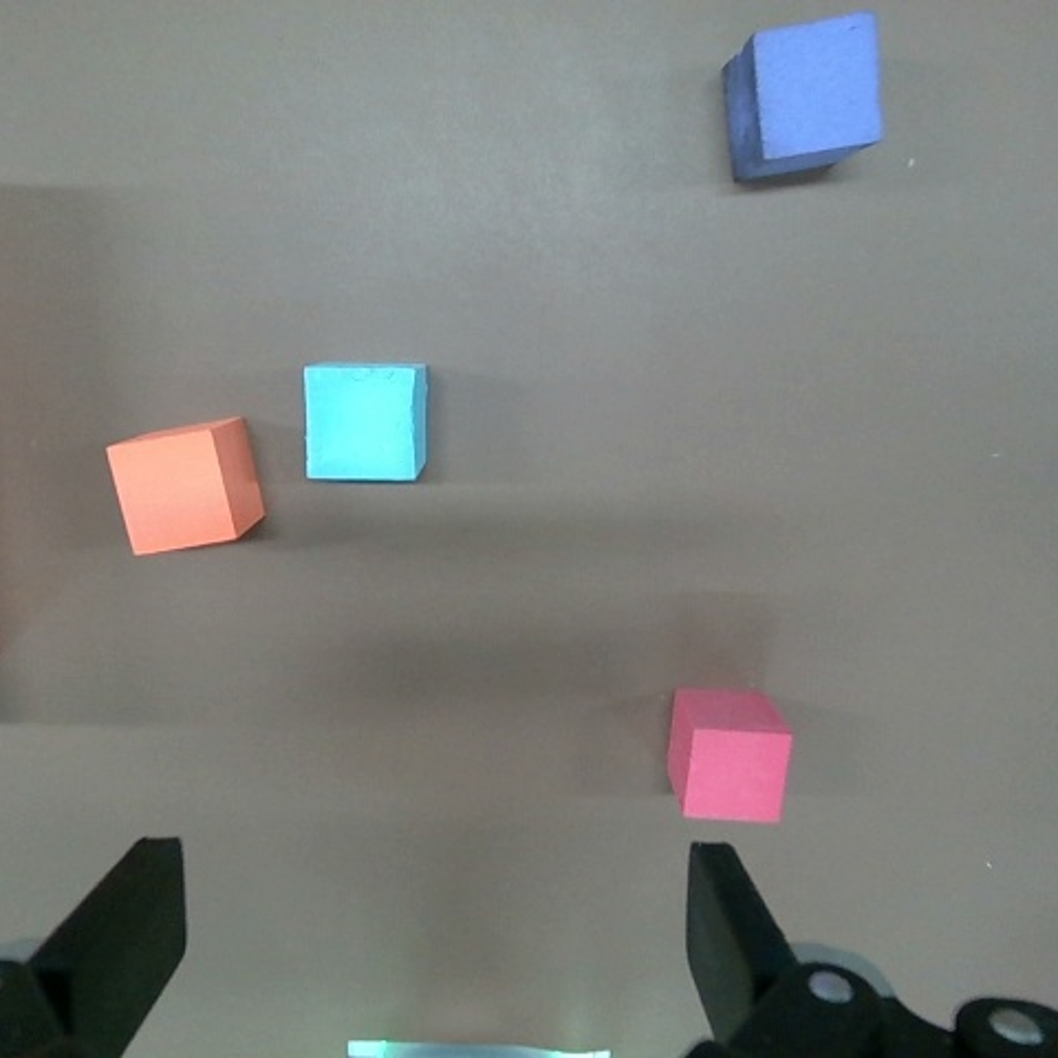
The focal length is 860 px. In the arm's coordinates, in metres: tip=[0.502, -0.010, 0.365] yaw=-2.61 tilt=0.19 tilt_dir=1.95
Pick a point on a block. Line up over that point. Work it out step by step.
Block: pixel (803, 82)
Where the gripper would land: (493, 476)
Error right in the image ≈ 0.156 m
Error up in the image ≈ 0.203 m
Image right, in the arm's axes = (cos(yaw), sin(yaw)) = (cos(-2.61), sin(-2.61)) = (-0.862, -0.507)
Image up, in the arm's axes = (-sin(yaw), cos(yaw)) = (0.507, -0.862)
Move = error right * image right + error up * image up = 0.156 * (-0.862, -0.507) + 0.203 * (0.507, -0.862) = (-0.032, -0.254) m
New position = tip + move = (0.502, -0.010) + (-0.032, -0.254) = (0.470, -0.264) m
Distance to move = sqrt((-0.032)^2 + (-0.254)^2) = 0.256 m
Lined up already (within 0.02 m)? 0.256 >= 0.02, so no
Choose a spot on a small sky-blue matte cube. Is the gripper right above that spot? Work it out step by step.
Small sky-blue matte cube: pixel (366, 408)
Where the gripper would land: (493, 476)
Error right in the image ≈ -0.064 m
Error up in the image ≈ 0.049 m
Image right, in the arm's axes = (cos(yaw), sin(yaw)) = (cos(-2.61), sin(-2.61)) = (-0.862, -0.507)
Image up, in the arm's axes = (-sin(yaw), cos(yaw)) = (0.507, -0.862)
Move = error right * image right + error up * image up = -0.064 * (-0.862, -0.507) + 0.049 * (0.507, -0.862) = (0.080, -0.010) m
New position = tip + move = (0.502, -0.010) + (0.080, -0.010) = (0.582, -0.020) m
Distance to move = sqrt(0.080^2 + (-0.010)^2) = 0.081 m
Lined up (within 0.02 m)? 0.081 >= 0.02, so no
